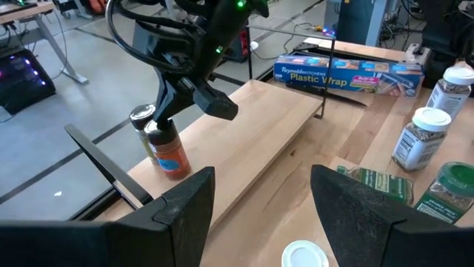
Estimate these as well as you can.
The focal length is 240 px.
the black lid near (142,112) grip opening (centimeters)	4.3
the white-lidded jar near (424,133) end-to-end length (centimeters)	11.0
